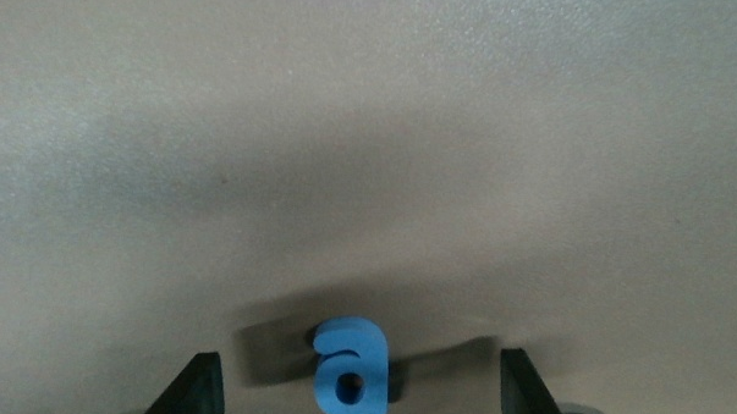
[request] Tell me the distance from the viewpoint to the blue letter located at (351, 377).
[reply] about 6.1 inches
